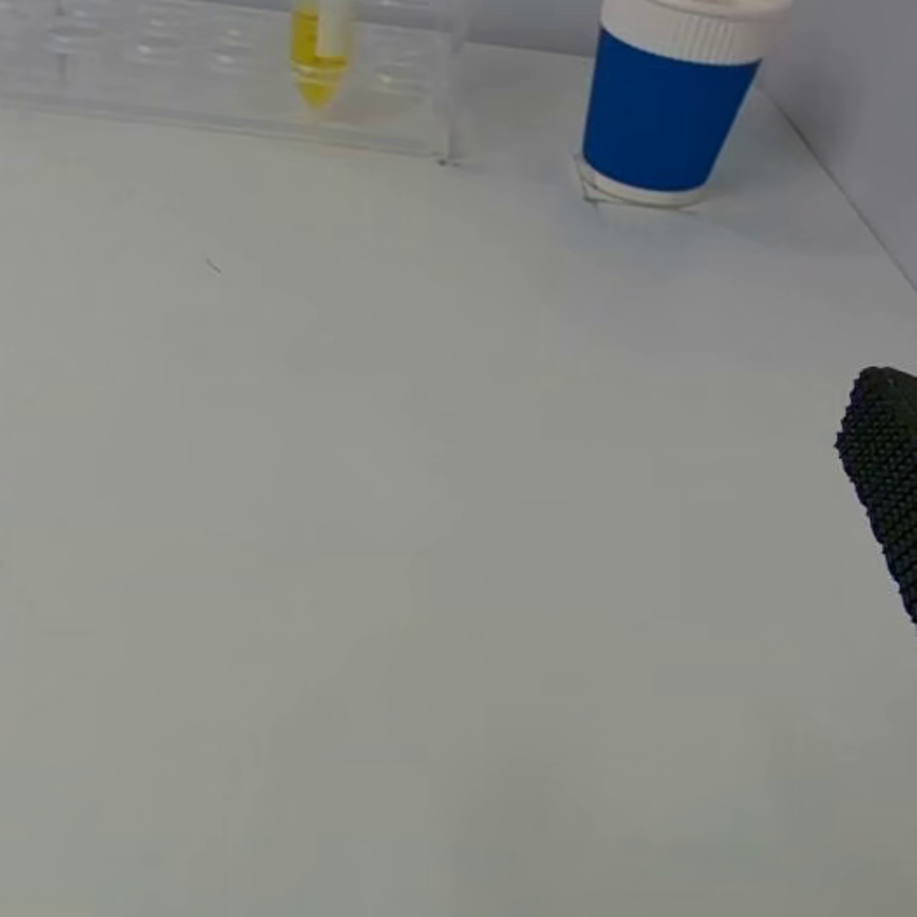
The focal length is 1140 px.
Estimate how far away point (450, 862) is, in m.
0.241
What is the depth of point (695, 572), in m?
0.322
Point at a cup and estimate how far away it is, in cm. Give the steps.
Pixel: (685, 47)
Opposite edges: (665, 206), (697, 0)
Size in pixels = √((697 - 665)² + (206 - 0)²) = 208 px
Actual size ≈ 9.0 cm
Depth = focal length · actual size / size in pixels = 1140 · 9.0 / 208 = 49.3 cm
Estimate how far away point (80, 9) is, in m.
0.610
